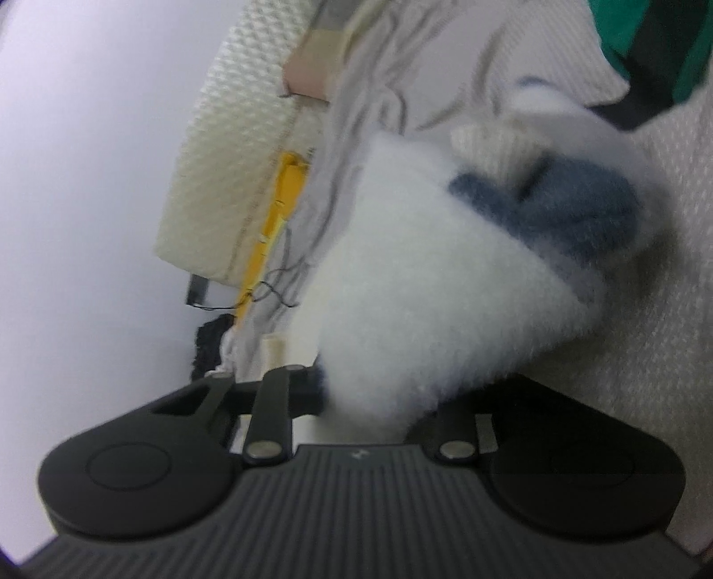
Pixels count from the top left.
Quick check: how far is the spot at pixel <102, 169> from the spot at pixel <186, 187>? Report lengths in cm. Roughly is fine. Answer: Approx. 44 cm.
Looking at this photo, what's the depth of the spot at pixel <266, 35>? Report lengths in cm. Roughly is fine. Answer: Approx. 90 cm.
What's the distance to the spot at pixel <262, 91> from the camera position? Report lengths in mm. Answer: Approx. 1002 mm.
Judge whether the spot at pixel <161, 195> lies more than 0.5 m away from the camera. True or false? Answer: True.
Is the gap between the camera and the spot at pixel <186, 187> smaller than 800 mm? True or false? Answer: False.
